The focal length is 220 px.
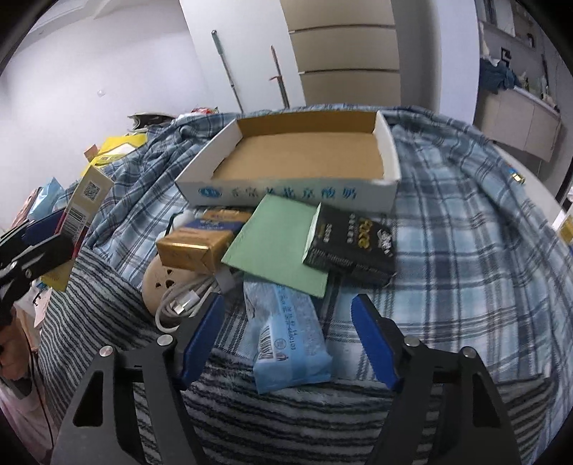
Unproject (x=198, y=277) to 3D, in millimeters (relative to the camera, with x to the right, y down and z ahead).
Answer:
(-70, 31, 164)

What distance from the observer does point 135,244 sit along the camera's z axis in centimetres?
25.1

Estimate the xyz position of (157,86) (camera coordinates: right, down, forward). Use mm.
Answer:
(-1747, -2091, 2080)

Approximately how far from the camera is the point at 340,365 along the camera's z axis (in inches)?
4.92

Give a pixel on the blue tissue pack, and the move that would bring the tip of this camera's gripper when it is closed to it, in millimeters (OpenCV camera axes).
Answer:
[288, 343], offset (1, 16, -28)

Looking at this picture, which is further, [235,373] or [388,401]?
[235,373]

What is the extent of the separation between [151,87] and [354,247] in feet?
10.941

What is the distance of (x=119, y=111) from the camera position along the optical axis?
177.4 centimetres

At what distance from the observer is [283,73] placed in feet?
3.660

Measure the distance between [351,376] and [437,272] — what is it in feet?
0.350

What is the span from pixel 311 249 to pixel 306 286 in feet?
0.079

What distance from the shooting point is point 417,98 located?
3.628 feet

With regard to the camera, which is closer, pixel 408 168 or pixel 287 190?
pixel 287 190

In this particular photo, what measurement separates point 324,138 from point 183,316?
0.300 metres

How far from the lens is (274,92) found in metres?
1.464

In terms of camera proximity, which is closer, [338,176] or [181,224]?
[181,224]

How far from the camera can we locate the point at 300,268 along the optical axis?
0.147 m

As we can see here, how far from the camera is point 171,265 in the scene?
0.500ft
